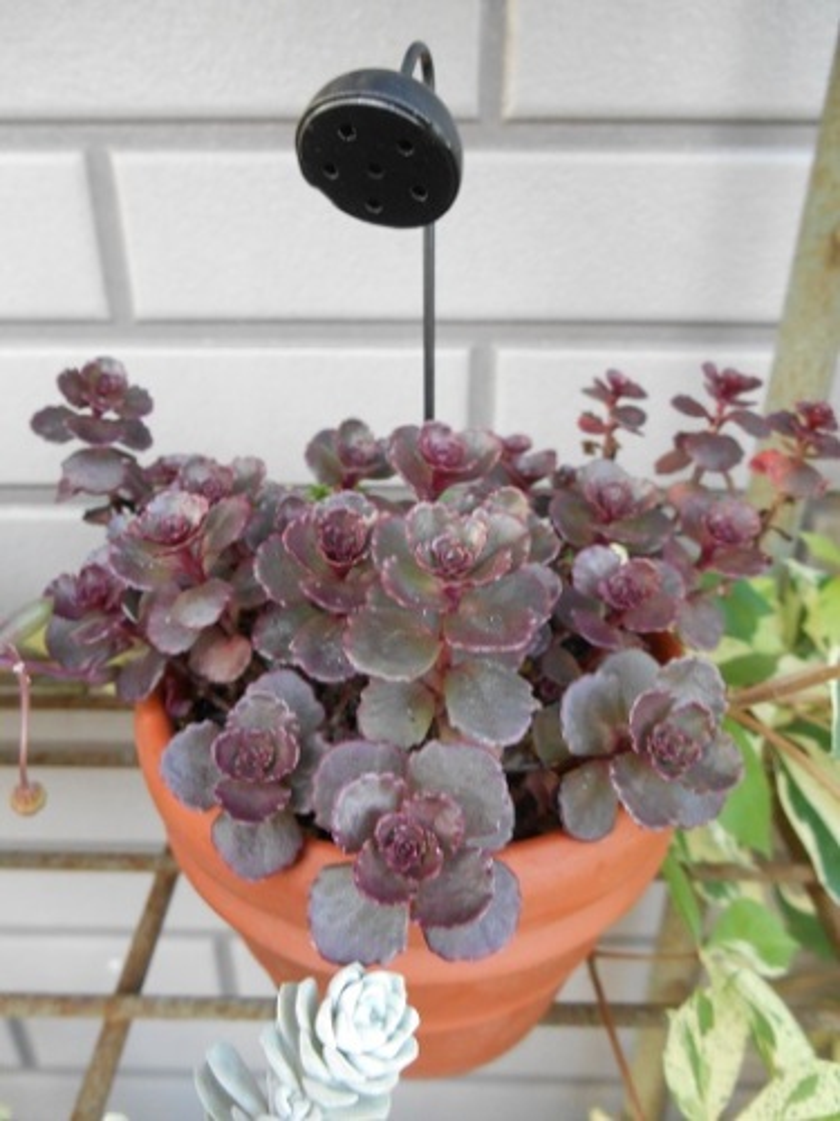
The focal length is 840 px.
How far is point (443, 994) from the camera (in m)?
0.206
